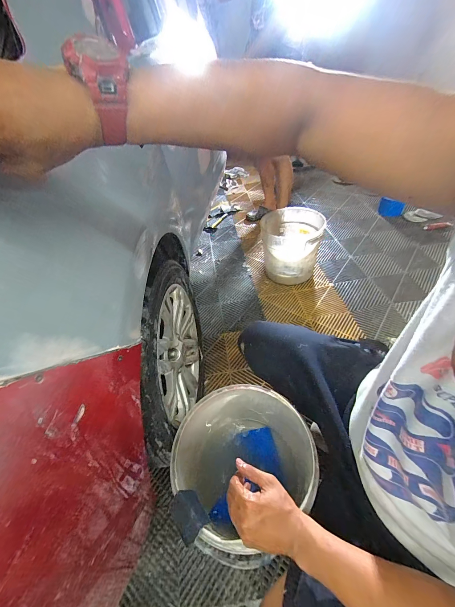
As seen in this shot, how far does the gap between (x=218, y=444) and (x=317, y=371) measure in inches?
13.82

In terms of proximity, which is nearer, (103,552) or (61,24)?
(103,552)

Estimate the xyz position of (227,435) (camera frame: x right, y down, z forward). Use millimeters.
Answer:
(-1, 371, 718)

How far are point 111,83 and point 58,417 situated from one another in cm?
32.7

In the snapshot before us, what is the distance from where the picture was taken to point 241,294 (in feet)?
4.42

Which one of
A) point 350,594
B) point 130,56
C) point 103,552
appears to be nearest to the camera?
point 350,594

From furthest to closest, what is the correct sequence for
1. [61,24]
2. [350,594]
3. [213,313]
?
[213,313], [61,24], [350,594]

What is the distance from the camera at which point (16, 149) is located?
0.21 m

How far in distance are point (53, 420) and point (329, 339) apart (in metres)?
0.58

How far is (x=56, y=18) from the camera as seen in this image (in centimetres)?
41.4

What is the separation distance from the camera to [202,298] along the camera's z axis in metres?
1.34

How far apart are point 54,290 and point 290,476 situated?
0.69 metres

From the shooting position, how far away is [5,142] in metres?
0.20

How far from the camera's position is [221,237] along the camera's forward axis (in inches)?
69.83

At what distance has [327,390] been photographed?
55.8 cm

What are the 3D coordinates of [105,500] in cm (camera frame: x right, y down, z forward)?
(-16.3, 26.3, 34.1)

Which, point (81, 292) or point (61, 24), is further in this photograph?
point (61, 24)

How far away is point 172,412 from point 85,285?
41.3 cm

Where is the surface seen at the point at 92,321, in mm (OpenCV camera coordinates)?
(-173, 24, 327)

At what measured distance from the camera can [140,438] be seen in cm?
40.6

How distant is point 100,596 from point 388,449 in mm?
459

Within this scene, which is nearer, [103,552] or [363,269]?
[103,552]

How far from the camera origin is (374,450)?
1.206ft
